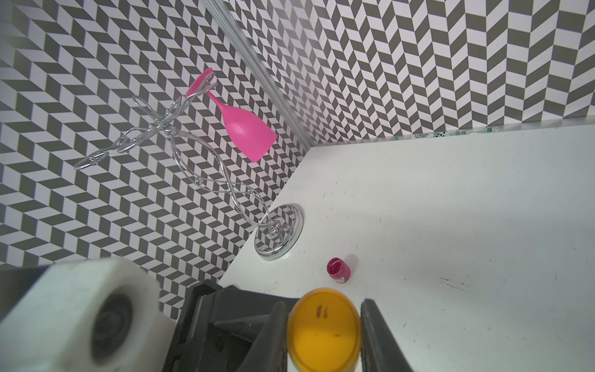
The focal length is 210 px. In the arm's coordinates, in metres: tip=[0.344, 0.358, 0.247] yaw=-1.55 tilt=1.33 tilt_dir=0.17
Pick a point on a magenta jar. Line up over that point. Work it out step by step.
Magenta jar: at (337, 269)
Going straight down, the gripper lands at: (323, 314)
Gap right in the picture ≈ -0.088 m, after correcting for the viewing angle (in raw pixels, the point is right of the landing spot)
Gap up in the picture ≈ 0.151 m
Picture right, in the arm's axes = (cos(yaw), sin(yaw)) = (cos(-1.55), sin(-1.55)) = (0.021, -1.000)
Picture up, in the arm's axes = (-sin(yaw), cos(yaw)) = (1.000, 0.021)
Move = gap right × picture right + gap up × picture up = -0.088 × (0.021, -1.000) + 0.151 × (1.000, 0.021) = (0.149, 0.091) m
New position = tip + move = (0.344, 0.358) + (0.149, 0.091) = (0.493, 0.449) m
Length of the move = √(0.149² + 0.091²) = 0.175 m
Lined up before moving (within 0.02 m)? 0.175 ≥ 0.02, so no
